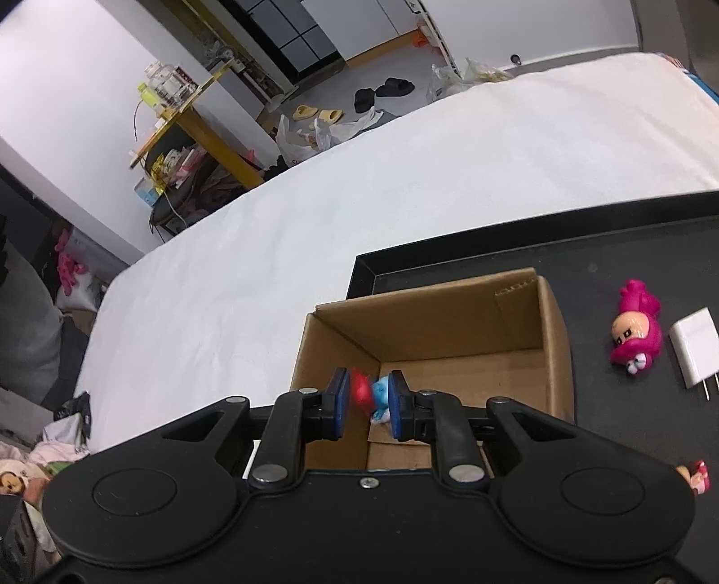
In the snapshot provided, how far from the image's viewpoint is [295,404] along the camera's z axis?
8.9cm

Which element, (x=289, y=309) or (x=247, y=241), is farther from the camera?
(x=247, y=241)

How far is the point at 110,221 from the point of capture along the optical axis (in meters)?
1.212

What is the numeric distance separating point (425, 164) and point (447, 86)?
972 millimetres

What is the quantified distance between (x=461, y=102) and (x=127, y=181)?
5.326 feet

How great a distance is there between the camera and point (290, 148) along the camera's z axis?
1.342 metres

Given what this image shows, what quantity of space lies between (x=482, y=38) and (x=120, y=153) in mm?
1741

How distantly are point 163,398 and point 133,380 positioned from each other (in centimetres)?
19.4

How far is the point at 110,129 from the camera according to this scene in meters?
1.131

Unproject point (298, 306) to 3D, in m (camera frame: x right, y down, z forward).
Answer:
(-0.087, 0.011, 0.399)

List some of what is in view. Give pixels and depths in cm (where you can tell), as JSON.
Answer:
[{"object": "blurred smurf", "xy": [373, 395]}, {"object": "pink doll", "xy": [636, 328], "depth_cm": 16.3}]

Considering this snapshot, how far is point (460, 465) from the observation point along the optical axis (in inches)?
2.32

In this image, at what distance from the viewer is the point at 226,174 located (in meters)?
1.399

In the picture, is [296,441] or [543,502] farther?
[296,441]

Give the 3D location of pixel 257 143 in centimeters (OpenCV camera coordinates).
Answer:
(-60.9, -82.7, 159.8)

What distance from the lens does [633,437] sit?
15.8 cm

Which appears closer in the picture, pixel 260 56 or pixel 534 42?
pixel 534 42

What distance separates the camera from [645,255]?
0.666 ft
